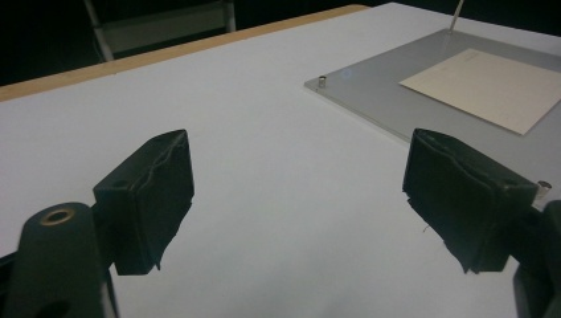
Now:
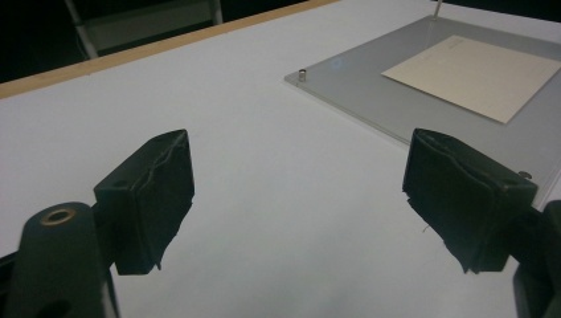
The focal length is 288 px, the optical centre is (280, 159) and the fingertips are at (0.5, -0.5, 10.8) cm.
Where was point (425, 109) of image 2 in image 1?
[442, 118]
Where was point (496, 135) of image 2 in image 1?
[514, 146]
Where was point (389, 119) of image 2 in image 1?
[407, 127]
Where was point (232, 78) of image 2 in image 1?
[252, 82]
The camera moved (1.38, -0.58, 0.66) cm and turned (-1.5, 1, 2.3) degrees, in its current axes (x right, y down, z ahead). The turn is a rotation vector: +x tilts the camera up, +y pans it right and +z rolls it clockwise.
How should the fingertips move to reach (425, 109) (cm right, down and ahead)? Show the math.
In image 1: (442, 118)
Lens distortion: small
Without the rotation = (442, 118) rotated by (1.5, -1, -2.3) degrees = (434, 104)
Parallax in x = 434 - 425 = 9 px, too small to triangulate
Depth by eye ≈ 28.2 cm
Right of the camera = (x - centre x) * depth / focal length = (425 - 280) * 28.2 / 288 = 14.2 cm
Down from the camera = (y - centre y) * depth / focal length = (109 - 159) * 28.2 / 288 = -4.9 cm
From the fingertips = (right, down, depth) - fingertips = (14.2, -4.9, 28.2) - (0.5, -0.5, 10.8) = (13.7, -4.4, 17.4) cm
Between the fingers? no
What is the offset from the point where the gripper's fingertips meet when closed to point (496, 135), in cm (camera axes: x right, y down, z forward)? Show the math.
In image 1: (514, 146)
Lens distortion: small
Without the rotation = (514, 146) rotated by (1.5, -1, -2.3) degrees = (505, 129)
Parallax in x = 505 - 496 = 9 px, too small to triangulate
Depth by eye ≈ 25.1 cm
Right of the camera ≈ 19.0 cm
Down from the camera ≈ -2.1 cm
From the fingertips = (right, down, depth) - fingertips = (19.0, -2.1, 25.1) - (0.5, -0.5, 10.8) = (18.5, -1.6, 14.3) cm
Between the fingers? no
